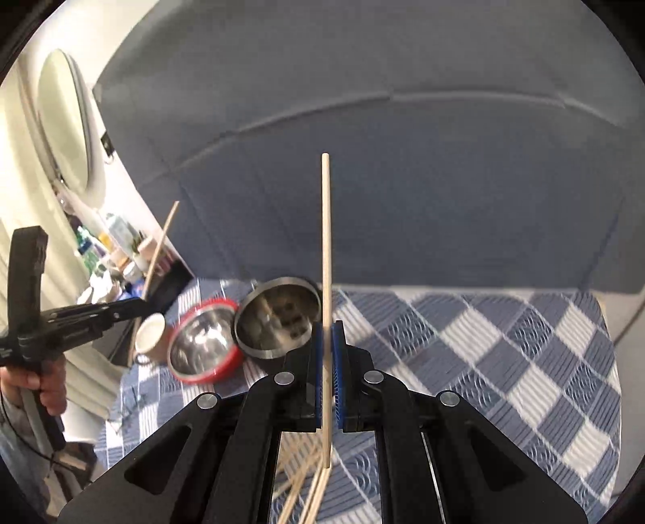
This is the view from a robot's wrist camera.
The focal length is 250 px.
The distance between the lens and the point at column 316, row 222 is 0.37 metres.
Relative to the camera, the point at column 348, row 286 sits at a depth of 0.46 metres.
The point at column 246, row 268 is at a depth of 0.53 metres.
Weighing the point at column 436, row 301 against the point at column 511, row 335 for camera distance, the nearer is the point at column 511, row 335.
The point at column 180, row 399 appears at a camera distance of 0.37 metres.
The point at column 214, row 136 lies at roughly 0.31 metres from the camera.
The point at column 436, row 301 and the point at column 214, row 136 are 0.44 metres apart.
The segment joining the point at column 348, row 286 and the point at column 180, row 399 has a length of 0.40 metres.
